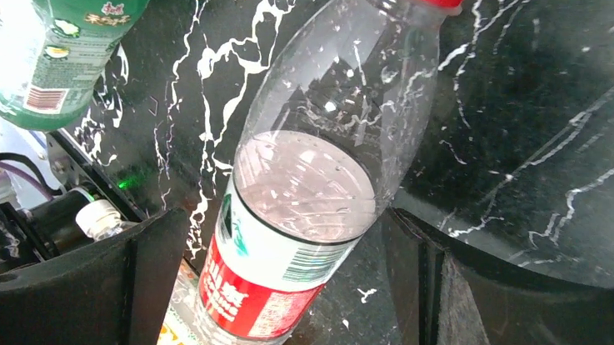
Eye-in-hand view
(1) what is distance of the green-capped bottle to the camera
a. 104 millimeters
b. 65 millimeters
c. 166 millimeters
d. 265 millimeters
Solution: c
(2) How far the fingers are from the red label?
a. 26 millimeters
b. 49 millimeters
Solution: b
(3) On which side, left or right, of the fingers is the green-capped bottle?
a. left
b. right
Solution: a
